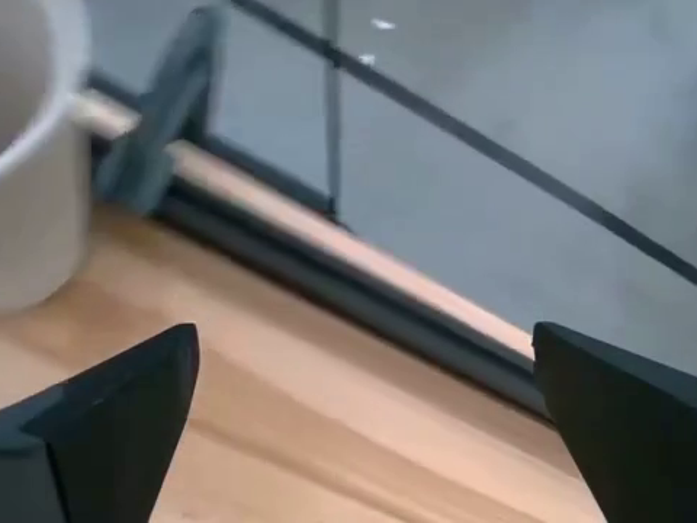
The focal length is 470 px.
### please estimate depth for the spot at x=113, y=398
70 millimetres

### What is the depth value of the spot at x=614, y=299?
1509 millimetres

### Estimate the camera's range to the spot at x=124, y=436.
73 millimetres

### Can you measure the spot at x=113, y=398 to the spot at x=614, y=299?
1687 millimetres

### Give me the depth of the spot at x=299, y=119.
1288 millimetres

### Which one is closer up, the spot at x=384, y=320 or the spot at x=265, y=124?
the spot at x=384, y=320

